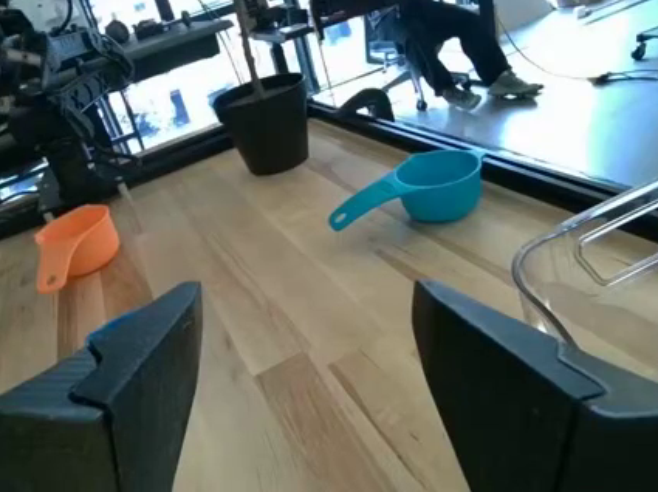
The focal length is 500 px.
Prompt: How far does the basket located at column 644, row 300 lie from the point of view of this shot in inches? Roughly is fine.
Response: 12

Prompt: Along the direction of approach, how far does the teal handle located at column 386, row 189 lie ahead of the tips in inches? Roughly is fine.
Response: 12

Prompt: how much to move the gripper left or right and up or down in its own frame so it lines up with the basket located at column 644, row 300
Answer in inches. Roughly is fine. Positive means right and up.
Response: [8, -4]

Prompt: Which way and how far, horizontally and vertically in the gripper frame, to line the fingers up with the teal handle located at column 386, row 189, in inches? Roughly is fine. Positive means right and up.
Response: [4, -3]

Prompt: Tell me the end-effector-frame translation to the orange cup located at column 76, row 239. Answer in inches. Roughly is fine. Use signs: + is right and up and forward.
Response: [-8, -6, 15]

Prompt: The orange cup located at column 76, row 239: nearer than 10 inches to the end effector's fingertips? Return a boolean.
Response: false

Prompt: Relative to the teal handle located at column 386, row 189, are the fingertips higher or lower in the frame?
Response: lower

